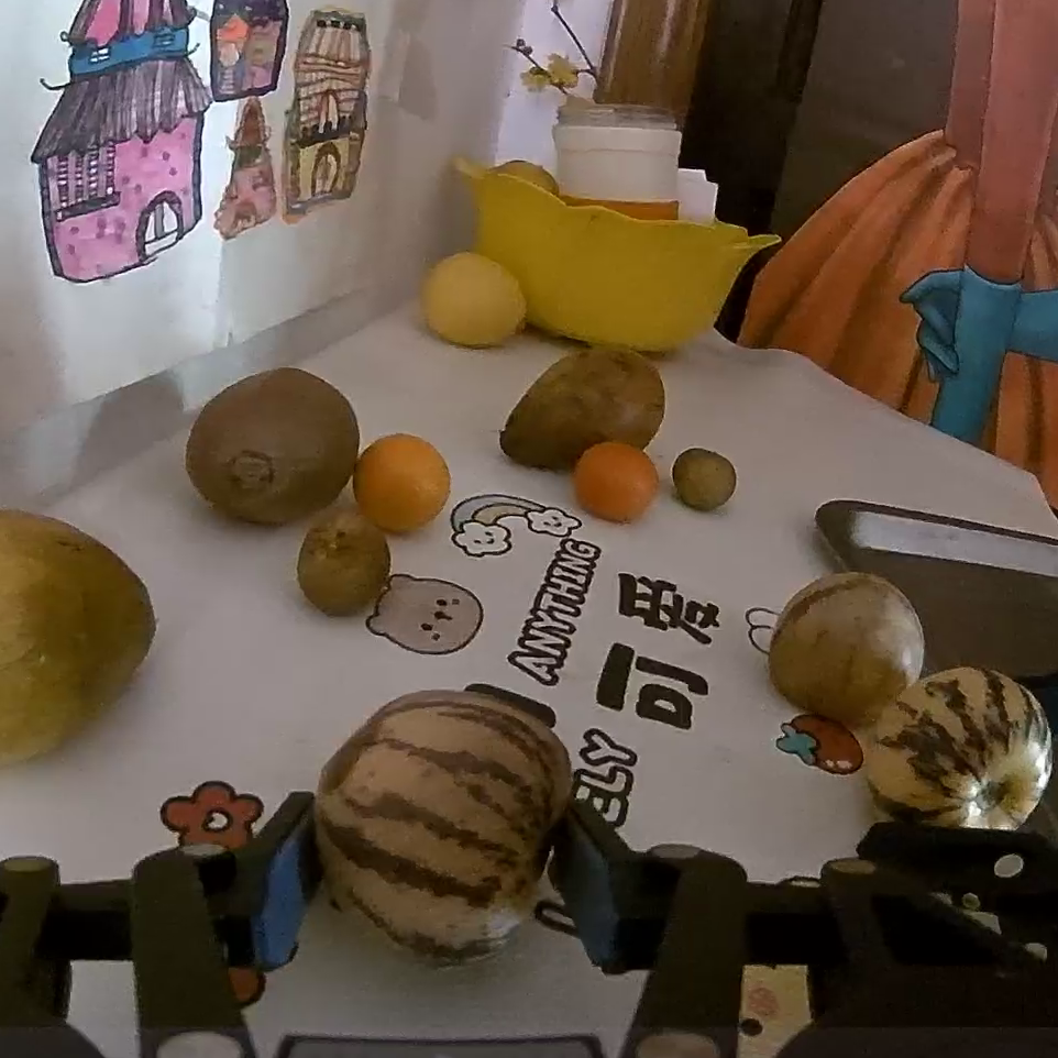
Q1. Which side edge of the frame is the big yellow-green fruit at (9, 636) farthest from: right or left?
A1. Right.

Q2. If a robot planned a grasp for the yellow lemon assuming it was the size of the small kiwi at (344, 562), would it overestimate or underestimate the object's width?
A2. Underestimate.

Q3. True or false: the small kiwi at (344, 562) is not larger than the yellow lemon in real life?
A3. True.

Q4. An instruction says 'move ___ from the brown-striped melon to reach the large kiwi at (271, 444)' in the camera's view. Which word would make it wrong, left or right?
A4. Right.

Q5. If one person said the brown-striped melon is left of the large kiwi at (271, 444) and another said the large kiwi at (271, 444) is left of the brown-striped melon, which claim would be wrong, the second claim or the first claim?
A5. The first claim.

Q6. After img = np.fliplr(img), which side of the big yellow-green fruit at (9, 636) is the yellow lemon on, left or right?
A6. Left.

